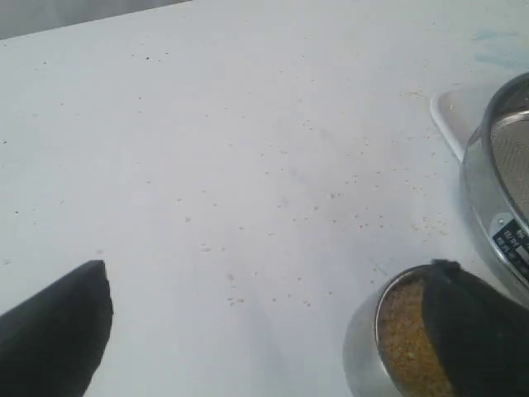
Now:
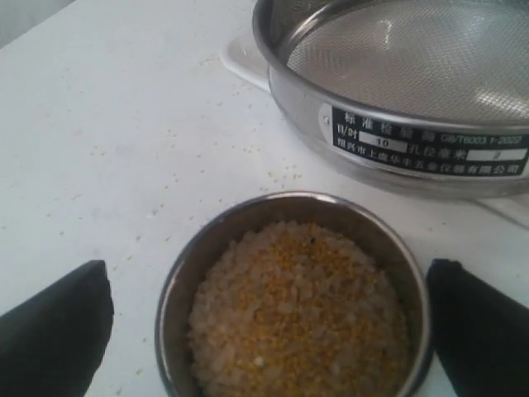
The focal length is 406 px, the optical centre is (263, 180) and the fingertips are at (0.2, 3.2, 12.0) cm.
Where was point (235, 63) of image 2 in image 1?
[439, 113]
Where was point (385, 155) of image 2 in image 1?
[525, 270]
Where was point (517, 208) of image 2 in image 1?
out of view
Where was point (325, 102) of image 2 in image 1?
[509, 211]
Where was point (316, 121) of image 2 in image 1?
[491, 215]
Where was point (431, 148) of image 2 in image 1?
out of view
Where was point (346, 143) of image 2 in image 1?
[504, 244]
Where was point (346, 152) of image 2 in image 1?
[499, 249]
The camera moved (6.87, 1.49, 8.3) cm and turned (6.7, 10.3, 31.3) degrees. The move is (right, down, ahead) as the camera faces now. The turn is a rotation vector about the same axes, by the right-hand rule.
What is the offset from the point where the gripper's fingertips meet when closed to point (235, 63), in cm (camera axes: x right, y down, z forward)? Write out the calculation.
Match in image 1: (439, 113)
Lens distortion: small
Corrected for the turn = (439, 113) rotated by (-6.7, -10.3, -31.3) degrees = (315, 104)
Shift in x = 315 − 235 = 80 px
Pixels from centre = 315 − 263 = 52 px
Depth = (focal length × move right − pixels from centre × move ahead) / shift = (406 × 6.87 − 52 × 8.3) / 80 = (2789.22 − 431.6) / 80 = 2357.62 / 80 = 29.5 cm
Right of the camera = (x − centre x) × depth / focal length = (235 − 263) × 29.5 / 406 = -2.0 cm
Down from the camera = (y − centre y) × depth / focal length = (63 − 180) × 29.5 / 406 = -8.5 cm
Offset = (right, down, depth) − fingertips = (-2.0, -8.5, 29.5) − (0.2, 3.2, 12.0) = (-2.2, -11.7, 17.5) cm
Would the fingertips close on that exact spot? no
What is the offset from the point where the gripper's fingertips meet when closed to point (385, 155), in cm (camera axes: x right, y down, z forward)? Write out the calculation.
Match in image 1: (525, 270)
Lens distortion: small
Corrected for the turn = (525, 270) rotated by (-6.7, -10.3, -31.3) degrees = (456, 187)
Shift in x = 456 − 385 = 71 px
Pixels from centre = 456 − 263 = 193 px
Depth = (focal length × move right − pixels from centre × move ahead) / shift = (406 × 6.87 − 193 × 8.3) / 71 = (2789.22 − 1601.9) / 71 = 1187.32 / 71 = 16.7 cm
Right of the camera = (x − centre x) × depth / focal length = (385 − 263) × 16.7 / 406 = 5.0 cm
Down from the camera = (y − centre y) × depth / focal length = (155 − 180) × 16.7 / 406 = -1.0 cm
Offset = (right, down, depth) − fingertips = (5.0, -1.0, 16.7) − (0.2, 3.2, 12.0) = (4.8, -4.2, 4.7) cm
Would the fingertips close on that exact spot? no
